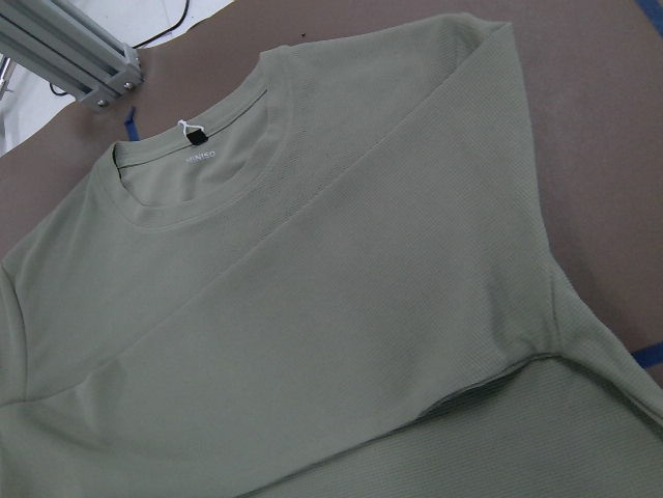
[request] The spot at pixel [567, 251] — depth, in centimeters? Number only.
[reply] 28.9
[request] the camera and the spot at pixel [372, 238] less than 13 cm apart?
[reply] No.
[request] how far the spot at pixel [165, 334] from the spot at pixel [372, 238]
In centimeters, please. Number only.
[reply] 18.6
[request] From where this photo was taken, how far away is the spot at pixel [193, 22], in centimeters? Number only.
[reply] 60.8
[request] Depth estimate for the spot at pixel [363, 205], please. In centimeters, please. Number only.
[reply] 34.5
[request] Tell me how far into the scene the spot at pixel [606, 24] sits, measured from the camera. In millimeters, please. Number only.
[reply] 311
